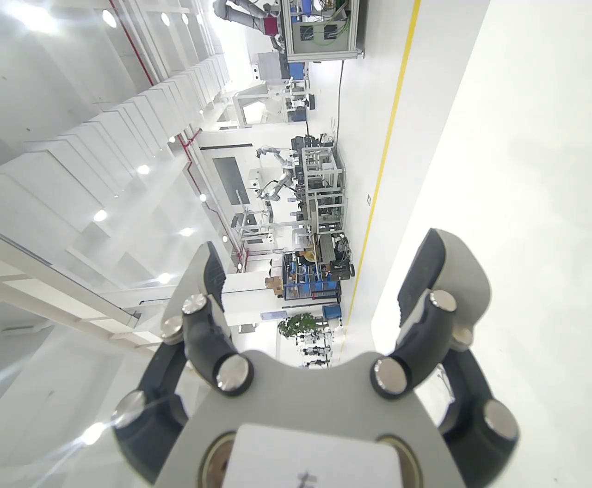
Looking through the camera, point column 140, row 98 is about 398.6 centimetres away.
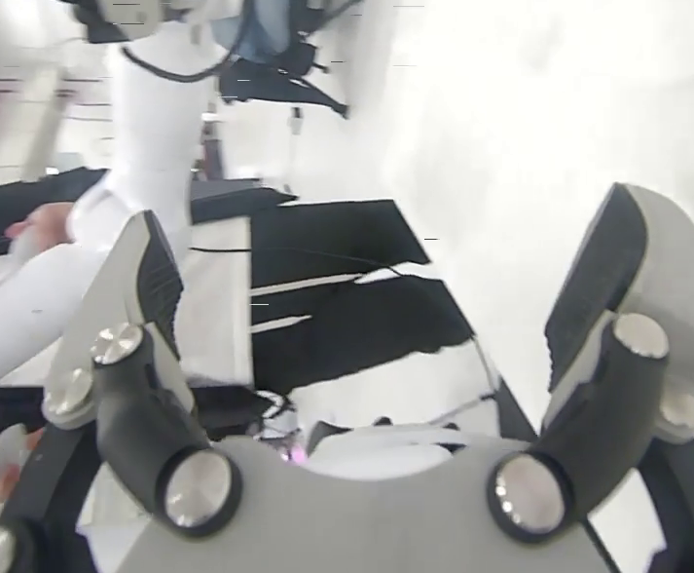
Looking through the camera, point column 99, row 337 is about 8.9 centimetres away.
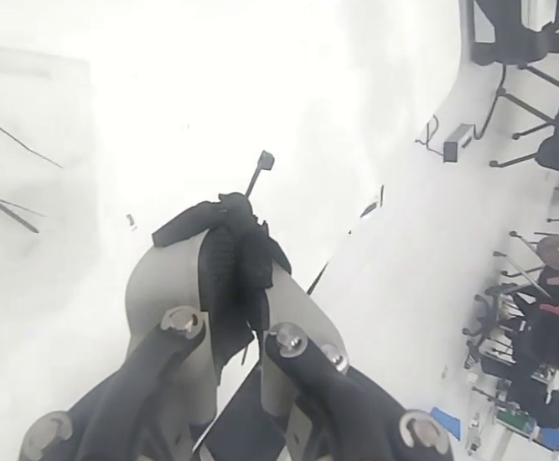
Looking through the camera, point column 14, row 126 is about 18.4 centimetres away.
